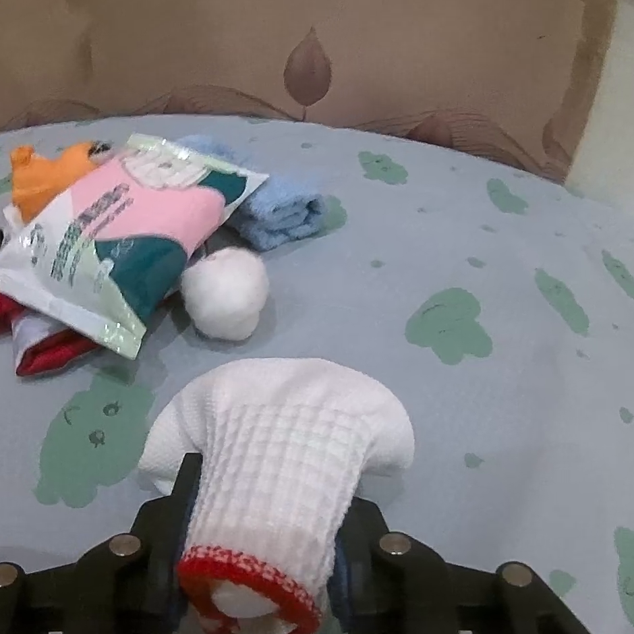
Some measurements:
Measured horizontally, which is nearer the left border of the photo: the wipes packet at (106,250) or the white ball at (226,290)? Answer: the wipes packet
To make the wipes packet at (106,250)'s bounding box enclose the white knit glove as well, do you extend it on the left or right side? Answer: right
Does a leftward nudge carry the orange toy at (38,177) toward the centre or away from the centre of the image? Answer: away from the centre
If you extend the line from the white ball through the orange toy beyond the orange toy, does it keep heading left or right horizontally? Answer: left
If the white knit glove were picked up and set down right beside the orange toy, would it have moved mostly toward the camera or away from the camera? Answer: away from the camera
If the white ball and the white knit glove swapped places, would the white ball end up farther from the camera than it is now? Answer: no
